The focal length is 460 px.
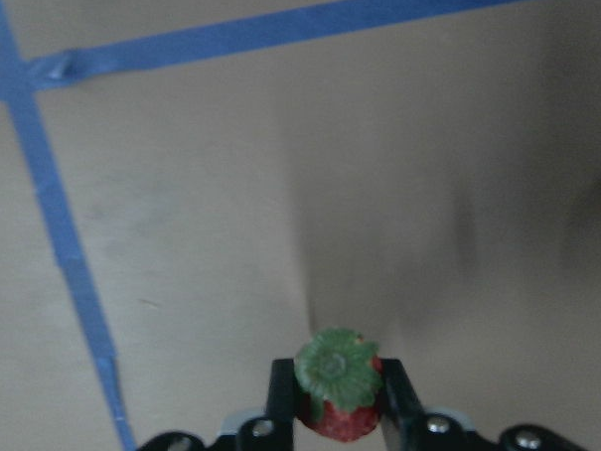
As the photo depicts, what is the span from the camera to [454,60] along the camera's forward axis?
0.153 m

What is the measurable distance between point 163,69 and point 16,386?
0.132m

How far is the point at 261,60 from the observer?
15.1 cm

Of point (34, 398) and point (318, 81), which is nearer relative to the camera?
point (318, 81)

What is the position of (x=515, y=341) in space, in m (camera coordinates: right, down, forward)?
(0.083, 0.045, 0.178)

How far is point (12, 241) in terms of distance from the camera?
0.534 ft

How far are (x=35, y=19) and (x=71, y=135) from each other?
0.037 meters

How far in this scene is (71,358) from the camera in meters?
0.174

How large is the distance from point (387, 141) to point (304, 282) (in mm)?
59

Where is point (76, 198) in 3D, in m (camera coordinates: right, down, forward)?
(-0.077, -0.009, 0.160)

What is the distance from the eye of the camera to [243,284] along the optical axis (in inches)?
6.66

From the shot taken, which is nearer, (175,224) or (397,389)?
(397,389)

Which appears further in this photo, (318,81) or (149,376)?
(149,376)

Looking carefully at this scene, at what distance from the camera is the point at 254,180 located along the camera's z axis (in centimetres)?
16.0

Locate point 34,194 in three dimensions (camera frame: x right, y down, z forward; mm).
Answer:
(-92, -11, 159)

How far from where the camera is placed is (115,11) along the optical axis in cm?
14.6

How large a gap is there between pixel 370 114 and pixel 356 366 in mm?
82

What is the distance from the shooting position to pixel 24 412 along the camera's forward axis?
17.8 cm

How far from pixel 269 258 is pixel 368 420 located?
6.4cm

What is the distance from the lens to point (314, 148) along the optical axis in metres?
0.159

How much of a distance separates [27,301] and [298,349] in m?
0.101
